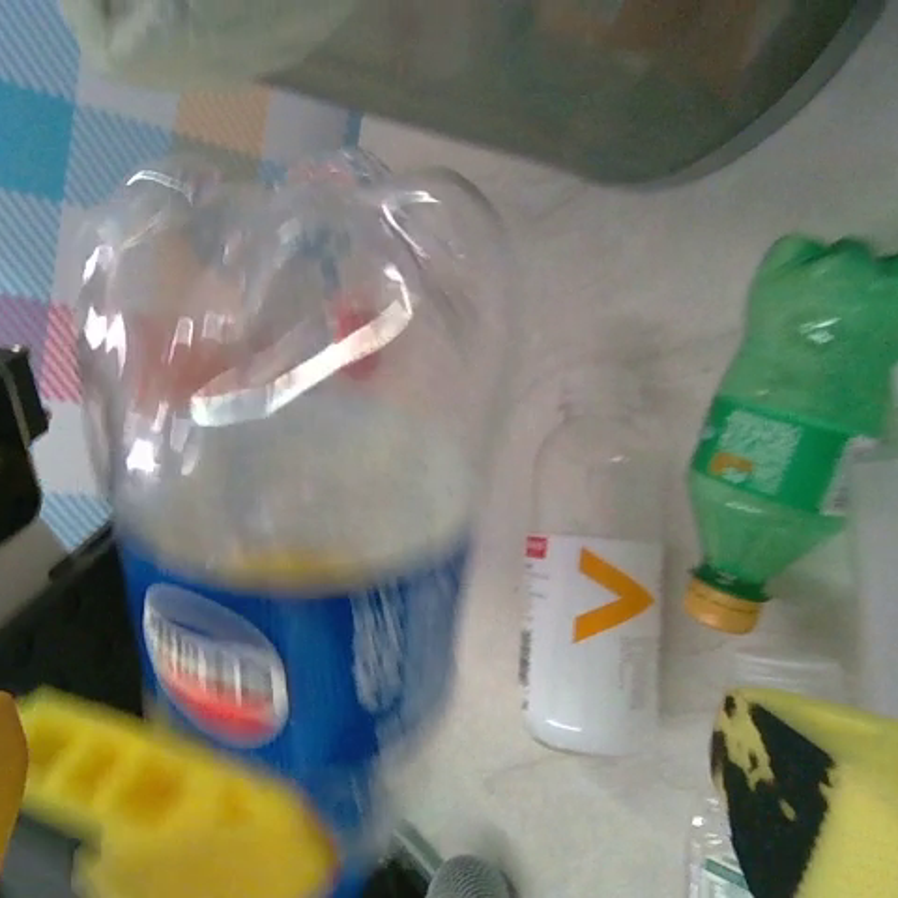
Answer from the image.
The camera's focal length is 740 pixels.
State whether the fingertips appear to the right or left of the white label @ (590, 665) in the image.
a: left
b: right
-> a
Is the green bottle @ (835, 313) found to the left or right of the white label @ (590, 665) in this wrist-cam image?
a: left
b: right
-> b
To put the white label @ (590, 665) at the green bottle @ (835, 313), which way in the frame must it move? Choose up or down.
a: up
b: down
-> a
